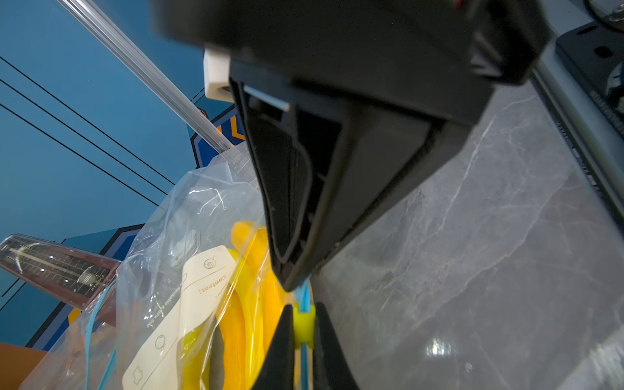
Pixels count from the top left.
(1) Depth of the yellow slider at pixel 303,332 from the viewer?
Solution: The z-distance from the camera to the yellow slider at pixel 303,332 is 81 mm.
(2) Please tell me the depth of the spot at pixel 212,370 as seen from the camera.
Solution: From the lens, the spot at pixel 212,370 is about 162 mm away.
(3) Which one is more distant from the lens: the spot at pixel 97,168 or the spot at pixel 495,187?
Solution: Of the spot at pixel 97,168 and the spot at pixel 495,187, the one with the larger depth is the spot at pixel 97,168.
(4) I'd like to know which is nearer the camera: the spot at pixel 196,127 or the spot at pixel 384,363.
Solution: Looking at the spot at pixel 196,127 and the spot at pixel 384,363, what sits nearer the lens is the spot at pixel 384,363.
